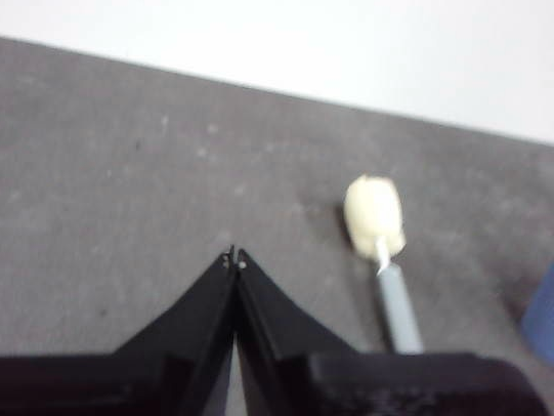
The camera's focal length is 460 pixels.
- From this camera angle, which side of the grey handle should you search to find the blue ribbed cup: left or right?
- Right.
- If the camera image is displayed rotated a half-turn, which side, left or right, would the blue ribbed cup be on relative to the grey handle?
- Left.
